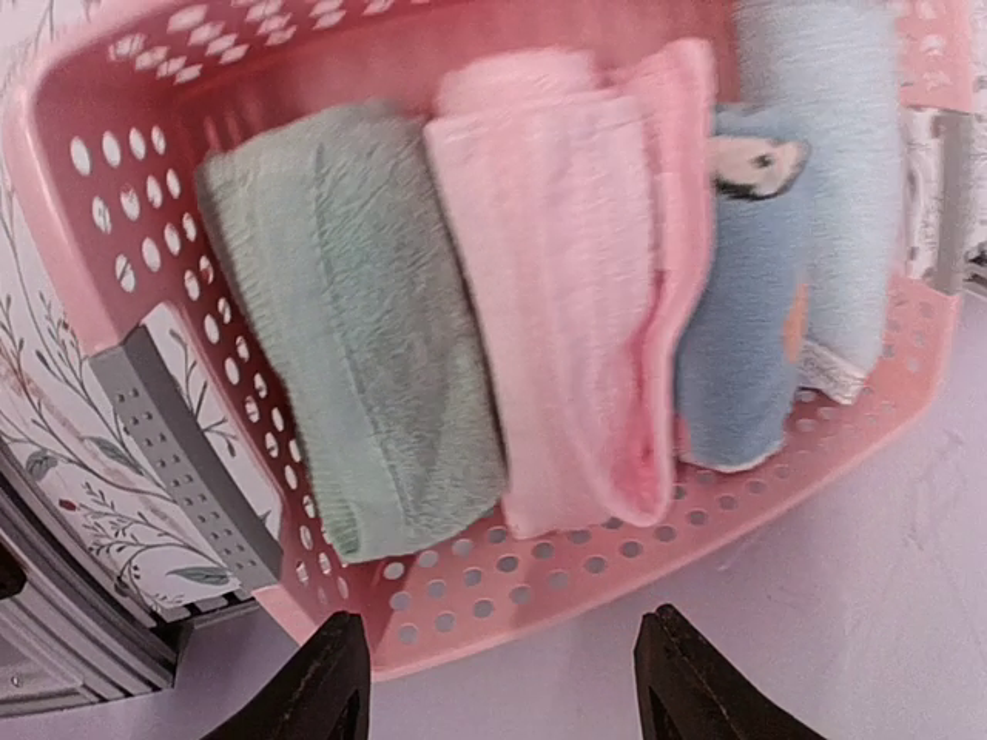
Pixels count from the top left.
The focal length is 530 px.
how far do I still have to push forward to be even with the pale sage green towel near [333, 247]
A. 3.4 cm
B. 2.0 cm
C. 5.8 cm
C

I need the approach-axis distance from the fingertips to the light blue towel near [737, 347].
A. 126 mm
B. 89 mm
B

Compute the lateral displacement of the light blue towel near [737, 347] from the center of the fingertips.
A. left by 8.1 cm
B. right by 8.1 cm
B

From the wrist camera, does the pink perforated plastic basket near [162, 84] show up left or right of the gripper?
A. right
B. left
B

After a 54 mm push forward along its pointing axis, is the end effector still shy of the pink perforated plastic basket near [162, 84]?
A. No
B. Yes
B

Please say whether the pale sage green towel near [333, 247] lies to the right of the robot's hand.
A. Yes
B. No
B

